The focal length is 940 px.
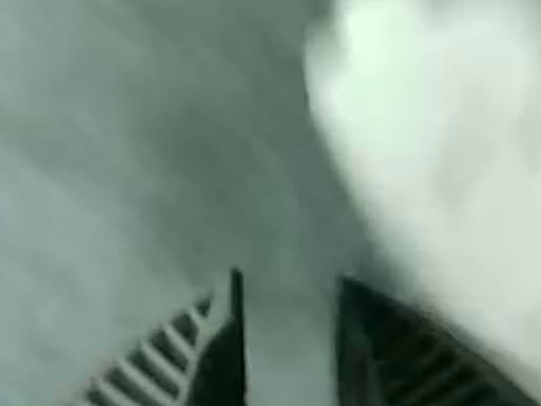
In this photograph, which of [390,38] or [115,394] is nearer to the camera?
[115,394]

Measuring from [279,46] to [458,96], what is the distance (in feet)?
0.084

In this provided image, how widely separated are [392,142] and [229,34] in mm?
27

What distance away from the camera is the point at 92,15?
4.99 inches

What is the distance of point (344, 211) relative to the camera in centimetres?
13.1

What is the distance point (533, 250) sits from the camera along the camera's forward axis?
0.431ft

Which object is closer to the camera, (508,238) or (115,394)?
(115,394)

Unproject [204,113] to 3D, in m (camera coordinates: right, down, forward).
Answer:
(-0.009, -0.012, 0.129)

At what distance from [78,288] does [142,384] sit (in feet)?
0.115

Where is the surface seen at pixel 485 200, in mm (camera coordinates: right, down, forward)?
(30, 0, 130)

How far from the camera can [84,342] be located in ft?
0.449

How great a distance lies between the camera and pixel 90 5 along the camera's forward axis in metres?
0.126

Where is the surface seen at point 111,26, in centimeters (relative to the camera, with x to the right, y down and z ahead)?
(-2.1, -2.4, 12.7)

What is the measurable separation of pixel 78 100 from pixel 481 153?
56 millimetres

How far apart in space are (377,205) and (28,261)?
1.93 inches

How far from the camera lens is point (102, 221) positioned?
133 millimetres

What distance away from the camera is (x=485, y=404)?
0.099 m

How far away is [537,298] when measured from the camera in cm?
13.2

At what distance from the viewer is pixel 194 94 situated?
0.129 m

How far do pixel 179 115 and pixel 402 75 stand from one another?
0.031 m

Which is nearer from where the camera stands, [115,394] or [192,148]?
[115,394]
